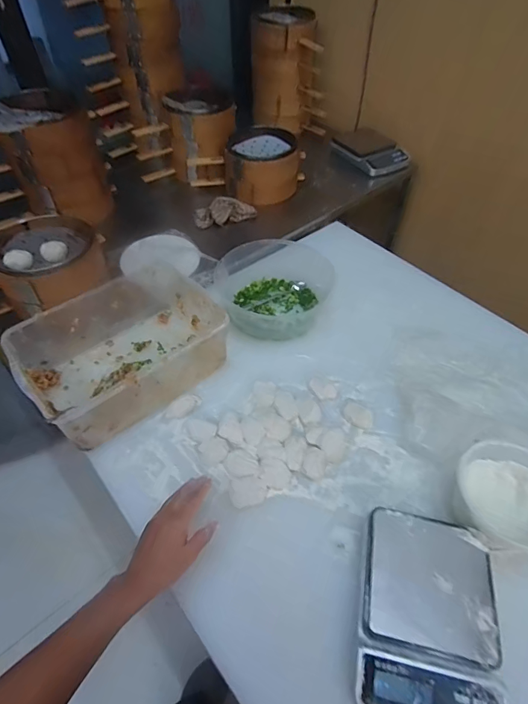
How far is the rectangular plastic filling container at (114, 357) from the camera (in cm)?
69.6
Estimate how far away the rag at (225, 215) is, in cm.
105.1
